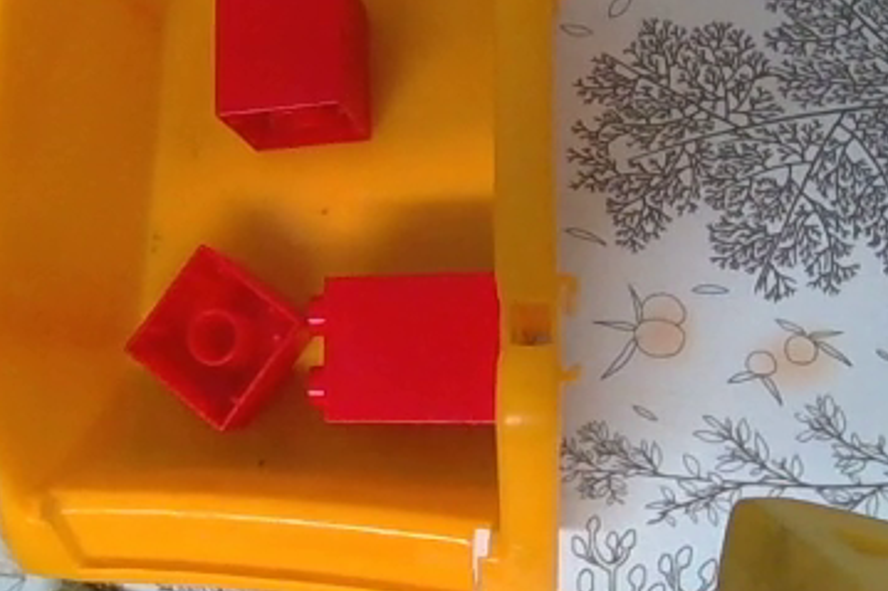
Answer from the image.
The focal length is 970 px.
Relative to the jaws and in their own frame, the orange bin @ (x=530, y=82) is 35 millimeters right, 16 millimeters up and 90 millimeters forward.
